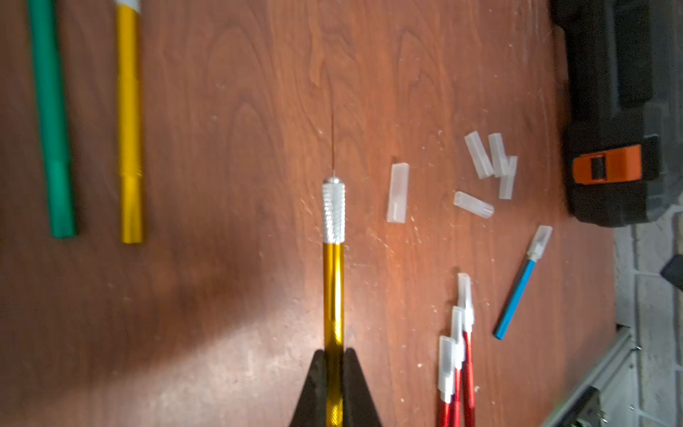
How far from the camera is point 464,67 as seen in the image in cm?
22.5

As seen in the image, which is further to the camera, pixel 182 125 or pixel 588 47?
pixel 588 47

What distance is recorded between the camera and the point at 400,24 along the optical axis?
0.609ft

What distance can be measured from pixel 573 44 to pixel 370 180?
38.3cm

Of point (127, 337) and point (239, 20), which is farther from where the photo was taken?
point (239, 20)

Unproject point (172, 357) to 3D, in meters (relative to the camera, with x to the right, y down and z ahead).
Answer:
(-0.079, 0.062, 0.116)

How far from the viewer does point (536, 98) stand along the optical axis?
29.2 cm

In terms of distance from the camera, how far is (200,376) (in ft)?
0.398

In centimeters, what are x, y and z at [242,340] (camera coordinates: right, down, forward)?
(-5.1, 6.1, 13.1)

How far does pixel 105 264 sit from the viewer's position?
0.103 meters

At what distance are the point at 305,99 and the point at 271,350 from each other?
141mm

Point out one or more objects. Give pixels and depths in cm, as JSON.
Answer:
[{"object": "bared gold knife", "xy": [334, 288], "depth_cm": 8.7}]

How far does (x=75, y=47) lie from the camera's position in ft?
0.320

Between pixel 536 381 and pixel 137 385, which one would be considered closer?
pixel 137 385

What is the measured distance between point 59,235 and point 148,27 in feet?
0.300

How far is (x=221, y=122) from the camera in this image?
0.125 meters

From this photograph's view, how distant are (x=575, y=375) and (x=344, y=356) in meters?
0.488

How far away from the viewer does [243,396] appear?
13.1cm
